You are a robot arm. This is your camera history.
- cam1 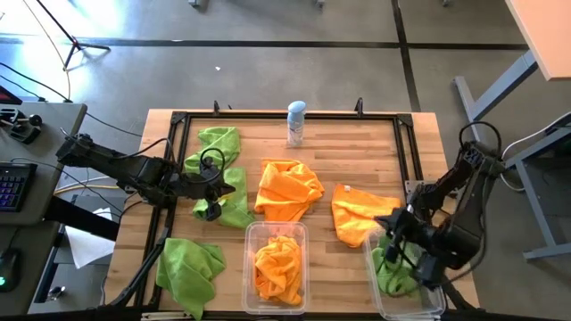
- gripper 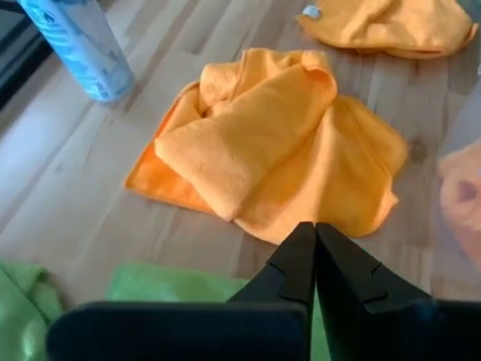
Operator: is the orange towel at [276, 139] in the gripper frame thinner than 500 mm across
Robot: yes
